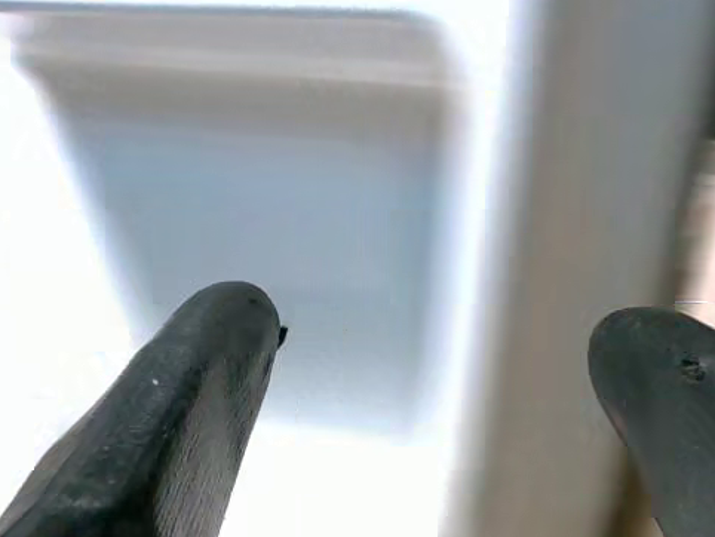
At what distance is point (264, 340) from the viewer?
0.325 feet

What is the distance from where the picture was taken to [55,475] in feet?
0.198

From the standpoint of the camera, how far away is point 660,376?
79 mm

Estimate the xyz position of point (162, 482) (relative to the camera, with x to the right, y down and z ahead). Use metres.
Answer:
(-0.019, 0.021, 0.060)

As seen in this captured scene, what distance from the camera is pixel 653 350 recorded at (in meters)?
0.081

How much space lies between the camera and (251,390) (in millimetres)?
92

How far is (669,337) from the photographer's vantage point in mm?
79

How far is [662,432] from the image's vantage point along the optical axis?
0.078 metres

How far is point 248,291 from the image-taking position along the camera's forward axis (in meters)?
0.097

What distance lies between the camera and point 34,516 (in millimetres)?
57
